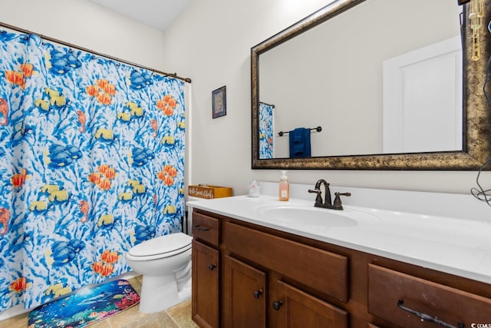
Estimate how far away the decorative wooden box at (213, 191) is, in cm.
183.1
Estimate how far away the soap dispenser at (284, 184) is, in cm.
135.4
